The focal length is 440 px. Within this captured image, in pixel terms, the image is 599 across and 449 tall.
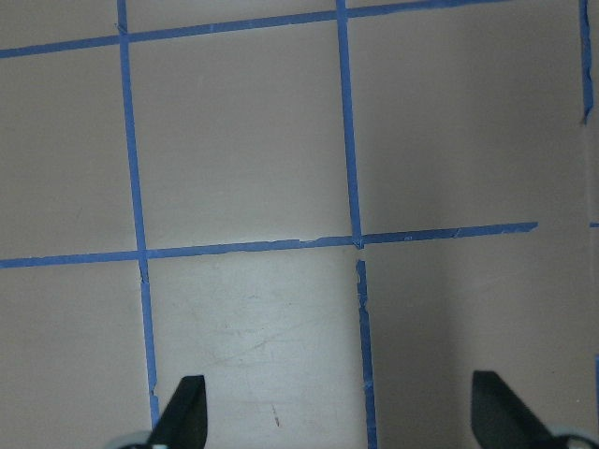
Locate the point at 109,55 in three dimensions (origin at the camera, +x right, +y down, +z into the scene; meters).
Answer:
(-0.208, -0.180, 0.461)

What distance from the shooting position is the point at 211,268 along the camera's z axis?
1.554 ft

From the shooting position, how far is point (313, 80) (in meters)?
0.449

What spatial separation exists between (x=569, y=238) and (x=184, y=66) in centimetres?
43.4

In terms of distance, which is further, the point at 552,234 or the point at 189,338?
the point at 189,338

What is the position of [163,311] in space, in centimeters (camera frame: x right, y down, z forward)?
(-15.8, 9.4, 48.1)

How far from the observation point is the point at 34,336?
0.495 m

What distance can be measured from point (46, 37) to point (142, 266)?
0.869ft

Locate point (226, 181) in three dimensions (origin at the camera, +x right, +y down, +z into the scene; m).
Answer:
(-0.086, -0.047, 0.464)

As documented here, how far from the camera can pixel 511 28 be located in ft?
1.412

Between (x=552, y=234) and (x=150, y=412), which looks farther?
(x=150, y=412)

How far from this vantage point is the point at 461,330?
0.459m

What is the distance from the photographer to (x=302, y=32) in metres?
0.445

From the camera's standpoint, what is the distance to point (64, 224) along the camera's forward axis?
1.580 ft

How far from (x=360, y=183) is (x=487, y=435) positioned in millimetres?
344

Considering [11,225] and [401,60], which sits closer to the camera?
[401,60]

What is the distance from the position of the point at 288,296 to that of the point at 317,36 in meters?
0.271

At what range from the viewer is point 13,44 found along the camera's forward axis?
46.8 cm

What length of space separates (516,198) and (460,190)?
56 mm

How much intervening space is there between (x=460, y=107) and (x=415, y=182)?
8.8cm

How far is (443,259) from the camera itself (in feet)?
1.492
